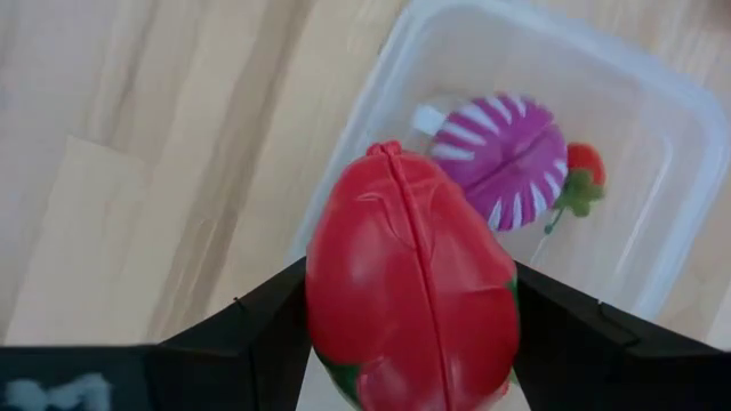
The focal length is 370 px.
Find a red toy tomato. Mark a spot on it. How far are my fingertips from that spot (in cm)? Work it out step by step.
Where the fingertips would meet: pixel (402, 270), depth ≈ 10.9 cm
Red toy tomato: pixel (412, 313), depth ≈ 7.0 cm
Ahead = object depth - fingertip depth = 7.0 - 10.9 = -3.9 cm
Right of the fingertips ≈ -0.2 cm
Down from the fingertips ≈ 0.2 cm
Distance = sqrt(ahead^2 + right^2 + down^2) = sqrt((-3.9)^2 + (-0.2)^2 + 0.2^2) = 3.9 cm
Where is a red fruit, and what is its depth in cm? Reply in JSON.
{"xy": [585, 159], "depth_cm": 15.5}
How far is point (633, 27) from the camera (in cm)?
17.4
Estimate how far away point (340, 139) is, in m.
0.178
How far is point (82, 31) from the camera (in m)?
0.178
